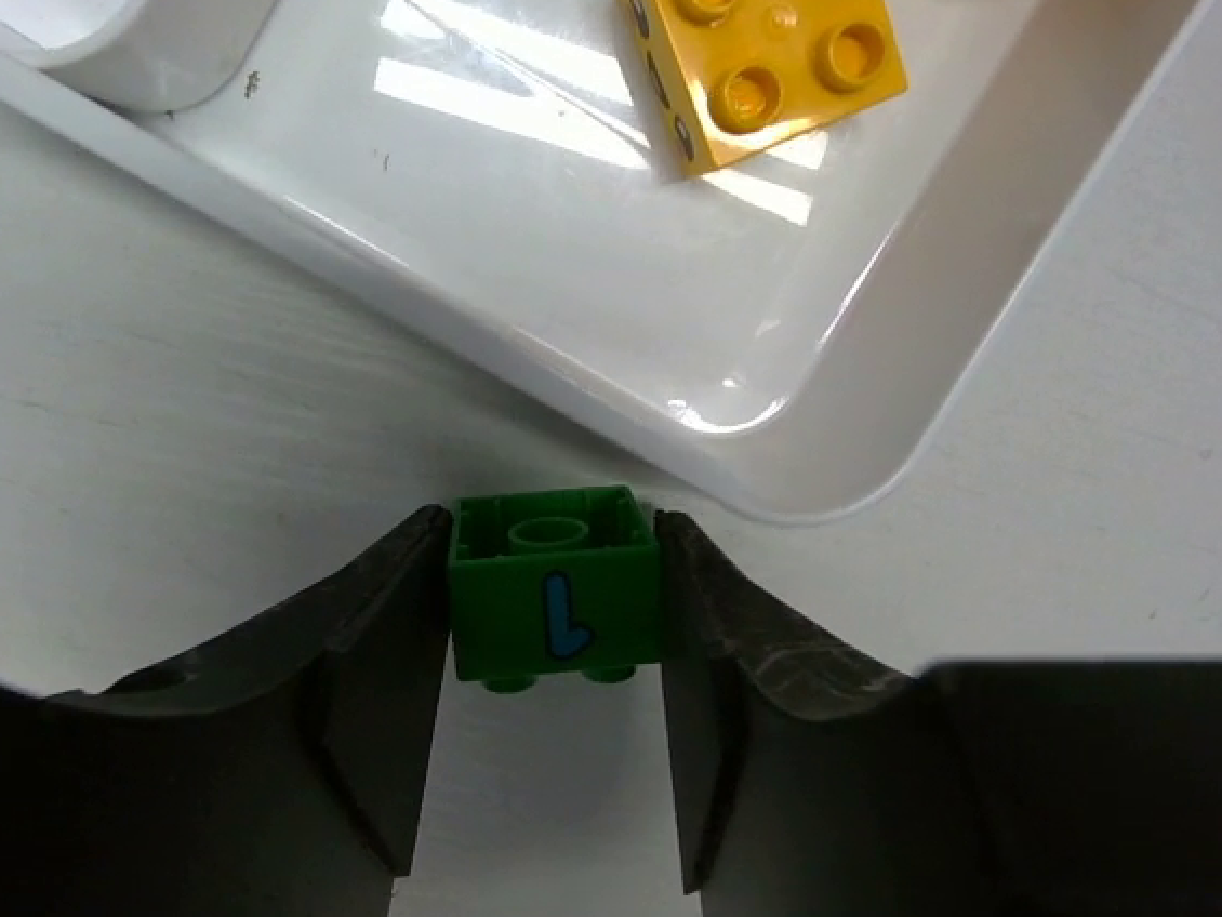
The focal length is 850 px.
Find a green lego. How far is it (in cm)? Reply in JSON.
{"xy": [552, 567], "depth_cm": 12.4}
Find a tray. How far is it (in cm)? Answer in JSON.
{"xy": [429, 133], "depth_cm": 13.5}
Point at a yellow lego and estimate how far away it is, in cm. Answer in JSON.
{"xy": [755, 9], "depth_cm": 11.8}
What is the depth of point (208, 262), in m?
0.138
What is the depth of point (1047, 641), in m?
0.172
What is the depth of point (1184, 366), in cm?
16.2
